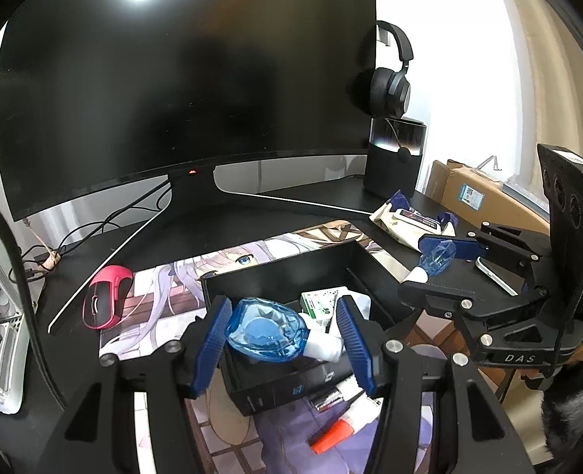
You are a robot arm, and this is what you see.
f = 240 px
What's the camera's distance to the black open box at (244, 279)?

22.8 cm.

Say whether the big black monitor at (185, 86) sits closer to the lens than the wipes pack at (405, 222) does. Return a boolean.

True

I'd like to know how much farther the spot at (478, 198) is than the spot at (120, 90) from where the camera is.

25.6 cm.

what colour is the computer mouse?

it's red and black.

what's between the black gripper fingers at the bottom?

they're around a clear blue bottle with a white cap.

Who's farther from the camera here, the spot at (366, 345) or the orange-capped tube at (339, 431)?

The orange-capped tube at (339, 431).

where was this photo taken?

at a computer desk

